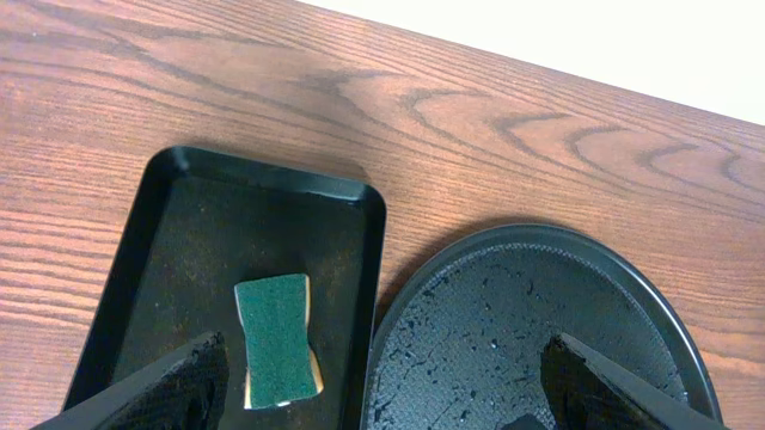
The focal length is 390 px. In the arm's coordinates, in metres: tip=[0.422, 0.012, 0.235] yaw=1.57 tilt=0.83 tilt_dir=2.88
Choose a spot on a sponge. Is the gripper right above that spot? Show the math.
Sponge: at (282, 381)
Going straight down, the gripper lands at: (305, 352)
Error right in the image ≈ -0.015 m
Error up in the image ≈ -0.020 m
Image right, in the arm's axes = (cos(yaw), sin(yaw)) = (cos(1.57), sin(1.57)) = (0.001, 1.000)
Image up, in the arm's axes = (-sin(yaw), cos(yaw)) = (-1.000, 0.001)
Move = error right × image right + error up × image up = -0.015 × (0.001, 1.000) + (-0.020) × (-1.000, 0.001) = (0.020, -0.015) m
New position = tip + move = (0.422, 0.012) + (0.020, -0.015) = (0.442, -0.003) m
Distance to move = √(0.020² + (-0.015)²) = 0.025 m
Lined up (within 0.02 m)? 0.025 ≥ 0.02, so no
